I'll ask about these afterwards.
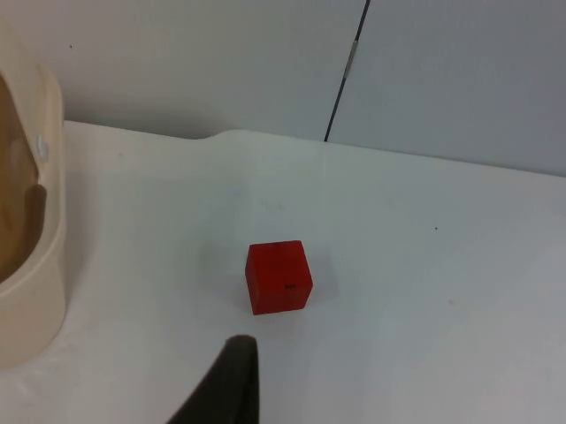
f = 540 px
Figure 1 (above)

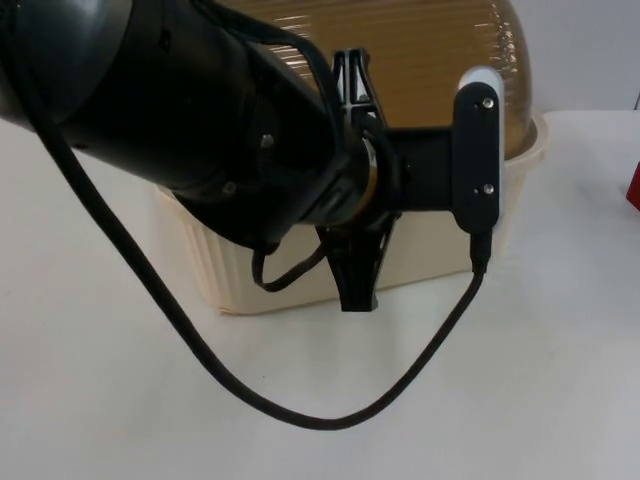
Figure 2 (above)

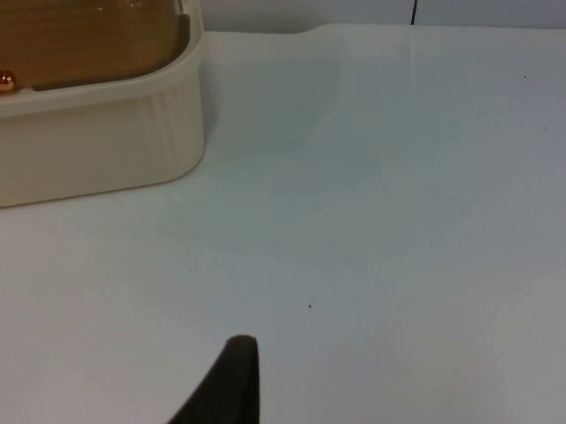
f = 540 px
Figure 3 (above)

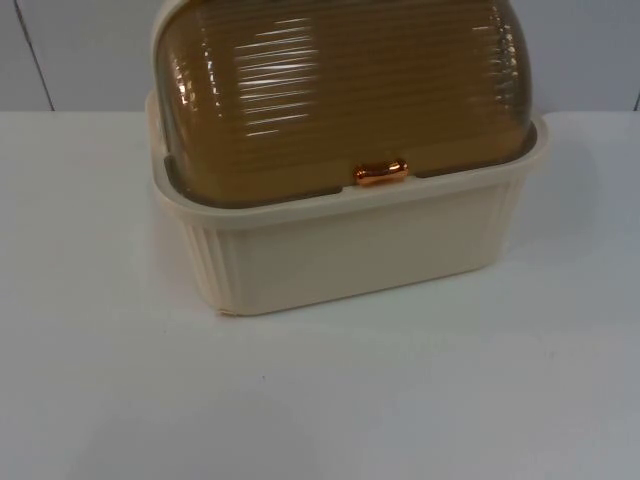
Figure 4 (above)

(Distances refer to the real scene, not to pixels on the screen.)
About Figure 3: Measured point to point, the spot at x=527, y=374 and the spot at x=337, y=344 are 14.0 cm apart.
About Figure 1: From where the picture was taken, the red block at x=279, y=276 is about 47.7 cm away.
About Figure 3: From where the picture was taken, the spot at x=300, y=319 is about 43.7 cm away.
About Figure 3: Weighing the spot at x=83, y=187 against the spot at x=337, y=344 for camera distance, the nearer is the spot at x=337, y=344.
